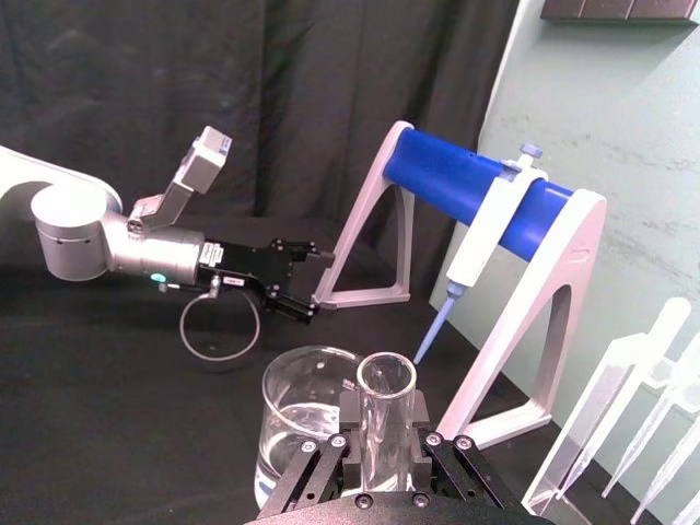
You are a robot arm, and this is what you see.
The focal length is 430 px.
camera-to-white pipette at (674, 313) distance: 291 mm
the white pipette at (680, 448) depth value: 298 mm
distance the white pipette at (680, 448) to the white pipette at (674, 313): 96 mm
